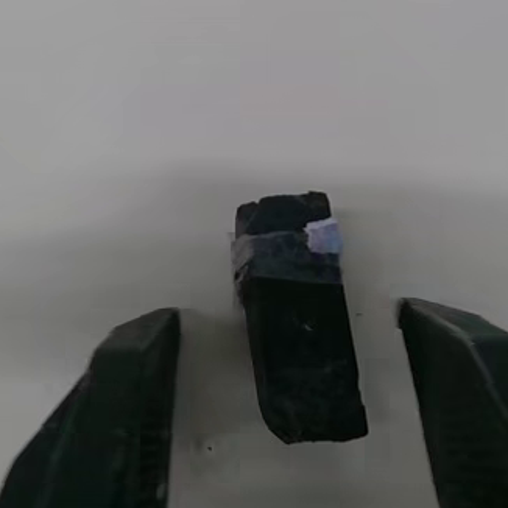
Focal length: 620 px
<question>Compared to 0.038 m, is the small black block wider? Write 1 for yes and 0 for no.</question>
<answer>0</answer>
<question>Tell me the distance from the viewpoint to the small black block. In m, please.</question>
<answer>0.094 m</answer>
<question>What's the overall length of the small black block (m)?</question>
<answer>0.039 m</answer>
